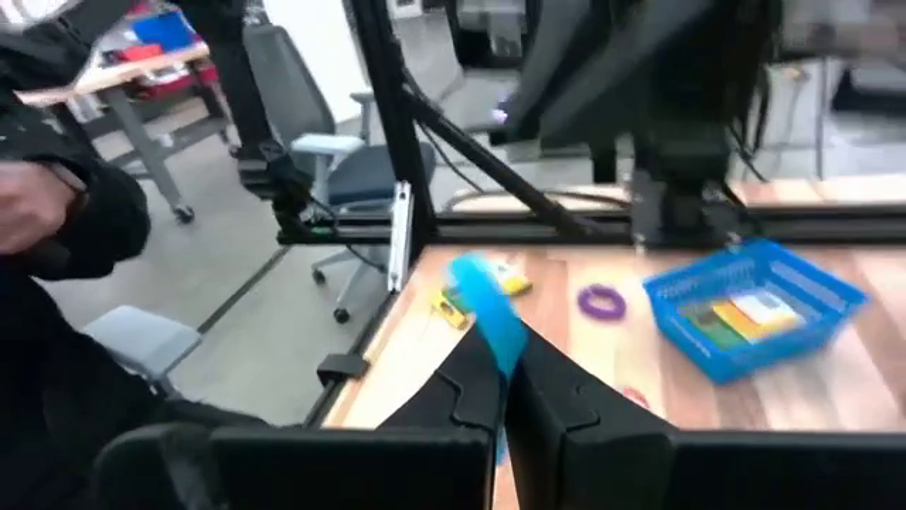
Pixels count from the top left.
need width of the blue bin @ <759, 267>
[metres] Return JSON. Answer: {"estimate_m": 0.159}
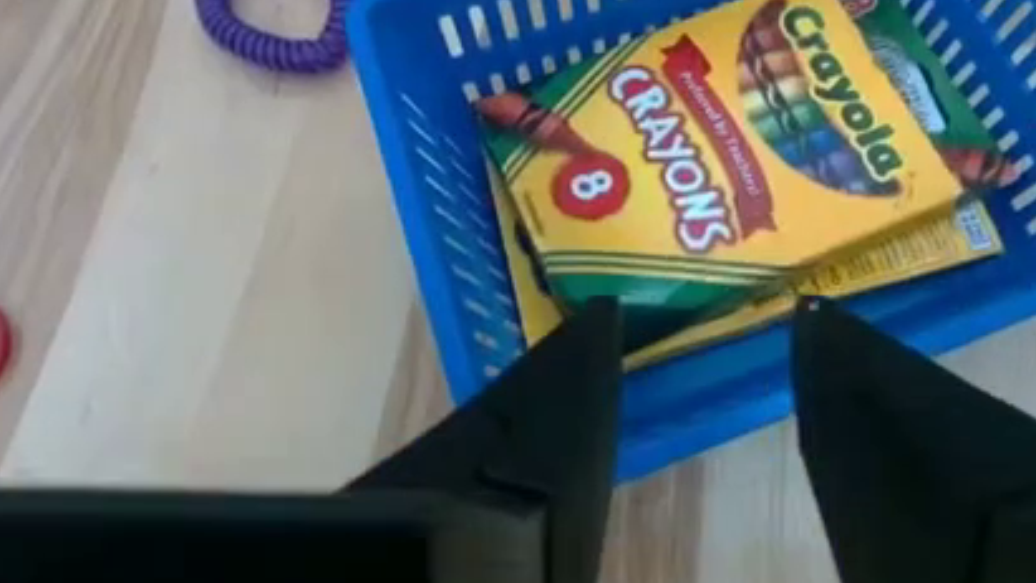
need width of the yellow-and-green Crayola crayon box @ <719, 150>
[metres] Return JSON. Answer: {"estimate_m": 0.094}
